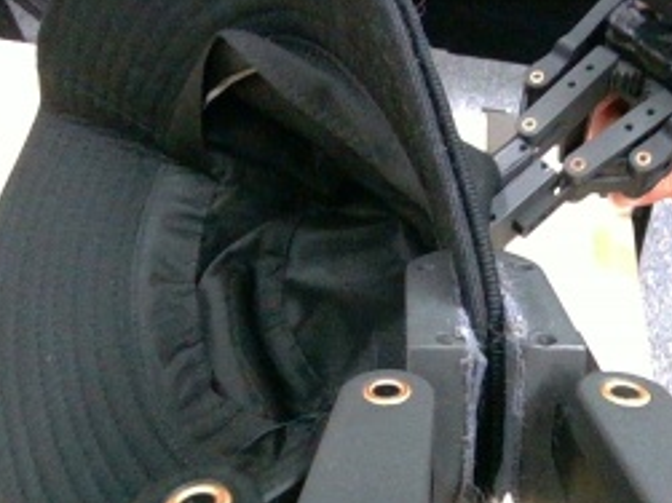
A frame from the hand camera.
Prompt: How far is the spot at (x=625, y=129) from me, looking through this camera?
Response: Depth: 19.4 cm.

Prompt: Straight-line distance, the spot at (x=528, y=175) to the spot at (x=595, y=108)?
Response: Just about 5.4 cm.

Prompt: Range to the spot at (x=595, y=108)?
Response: Approximately 22.5 cm.

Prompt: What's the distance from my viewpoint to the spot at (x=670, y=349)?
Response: The spot at (x=670, y=349) sits about 105.3 cm away.

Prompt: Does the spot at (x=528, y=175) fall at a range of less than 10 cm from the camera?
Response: No

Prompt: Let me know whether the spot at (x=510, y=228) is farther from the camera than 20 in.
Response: No

